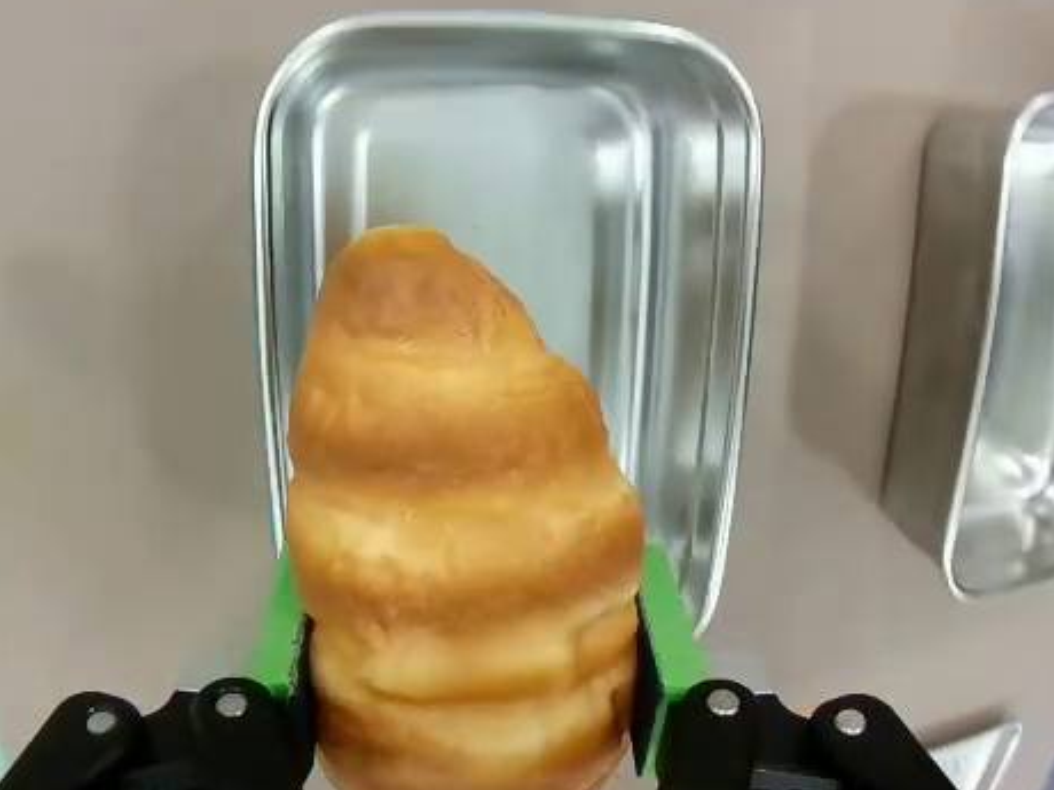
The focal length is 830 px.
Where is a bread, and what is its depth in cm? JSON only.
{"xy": [463, 527], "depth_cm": 10.3}
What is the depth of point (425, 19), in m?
0.179
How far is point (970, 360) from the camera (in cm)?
24.3
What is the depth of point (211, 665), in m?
0.277
